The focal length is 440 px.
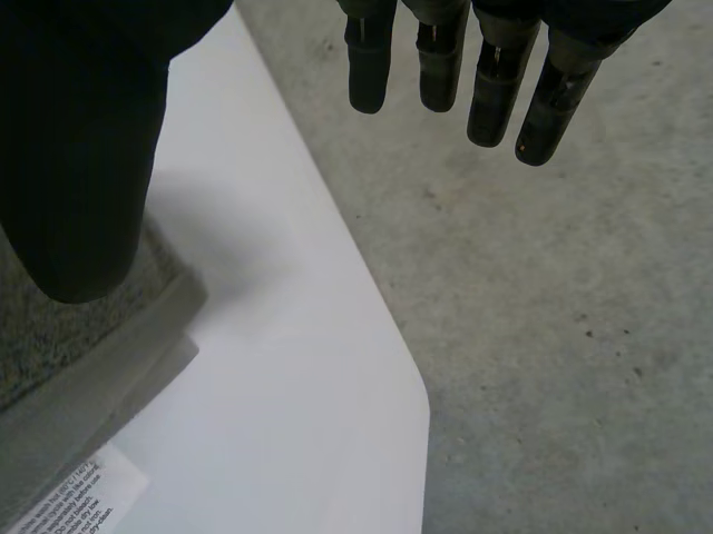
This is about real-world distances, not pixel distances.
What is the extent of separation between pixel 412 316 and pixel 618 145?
11.79 inches

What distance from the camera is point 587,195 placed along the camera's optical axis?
1.579 ft

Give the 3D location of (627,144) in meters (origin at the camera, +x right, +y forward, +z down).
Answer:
(0.291, 0.460, -0.127)

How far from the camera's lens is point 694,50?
42.7 centimetres

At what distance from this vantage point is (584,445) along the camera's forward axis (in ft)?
1.83

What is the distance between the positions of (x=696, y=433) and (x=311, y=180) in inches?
21.66

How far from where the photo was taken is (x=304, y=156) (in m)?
0.51

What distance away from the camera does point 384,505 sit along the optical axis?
32.8cm

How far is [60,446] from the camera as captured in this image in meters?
0.14

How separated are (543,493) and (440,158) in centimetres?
46.7

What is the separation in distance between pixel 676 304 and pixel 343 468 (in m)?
0.43

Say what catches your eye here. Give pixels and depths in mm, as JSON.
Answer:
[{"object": "white label", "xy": [72, 495], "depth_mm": 137}]

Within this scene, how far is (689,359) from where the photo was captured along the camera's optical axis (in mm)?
504

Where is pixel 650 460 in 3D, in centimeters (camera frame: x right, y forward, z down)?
(37.3, 54.5, 24.7)

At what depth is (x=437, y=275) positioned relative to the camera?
21.26 inches
